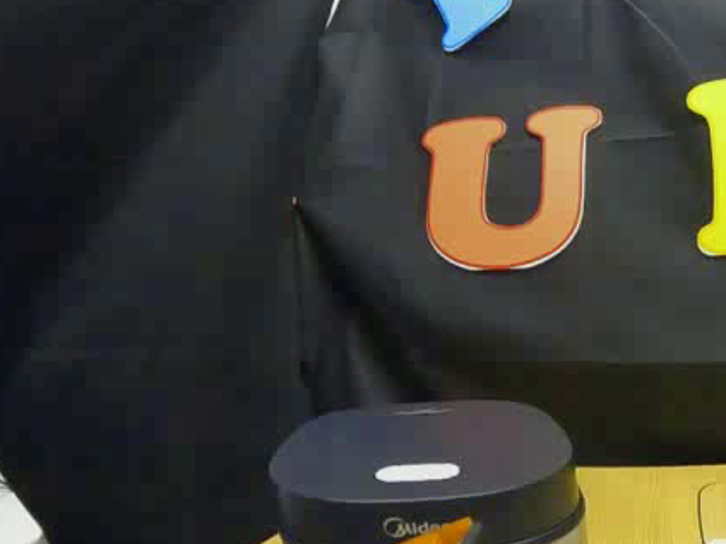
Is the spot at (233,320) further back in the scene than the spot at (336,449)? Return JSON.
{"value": true}
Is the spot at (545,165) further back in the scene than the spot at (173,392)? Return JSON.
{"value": false}
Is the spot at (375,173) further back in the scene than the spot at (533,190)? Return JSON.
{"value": true}
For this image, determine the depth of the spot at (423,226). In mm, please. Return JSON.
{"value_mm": 869}
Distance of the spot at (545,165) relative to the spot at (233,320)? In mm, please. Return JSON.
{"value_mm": 597}
